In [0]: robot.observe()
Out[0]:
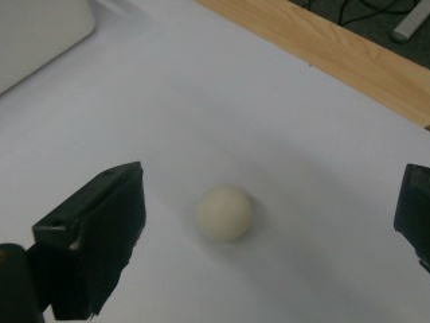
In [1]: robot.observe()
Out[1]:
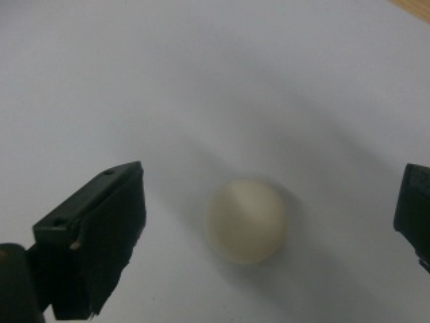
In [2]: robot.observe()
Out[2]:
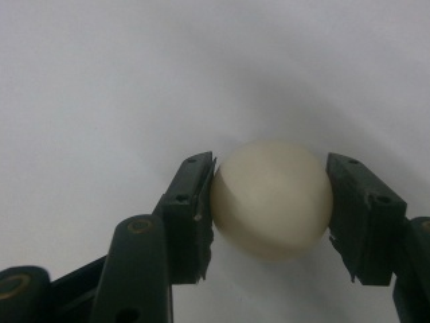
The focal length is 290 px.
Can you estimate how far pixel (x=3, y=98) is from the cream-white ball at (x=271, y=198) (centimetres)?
14.9

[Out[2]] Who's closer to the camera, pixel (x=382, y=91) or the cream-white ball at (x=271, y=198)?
cream-white ball at (x=271, y=198)

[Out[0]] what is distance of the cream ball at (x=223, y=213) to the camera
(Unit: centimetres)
20.1

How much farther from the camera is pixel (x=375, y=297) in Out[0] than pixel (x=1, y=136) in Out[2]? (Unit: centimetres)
5.0

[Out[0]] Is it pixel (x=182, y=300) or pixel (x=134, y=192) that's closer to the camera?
pixel (x=134, y=192)

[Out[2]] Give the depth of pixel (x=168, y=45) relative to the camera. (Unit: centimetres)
15.1

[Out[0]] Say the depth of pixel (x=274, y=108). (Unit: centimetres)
28.0

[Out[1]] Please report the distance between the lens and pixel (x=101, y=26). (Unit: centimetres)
21.0

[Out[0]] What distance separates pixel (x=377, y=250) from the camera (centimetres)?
21.4

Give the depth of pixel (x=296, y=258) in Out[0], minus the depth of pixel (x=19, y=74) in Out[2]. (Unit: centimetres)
6.3

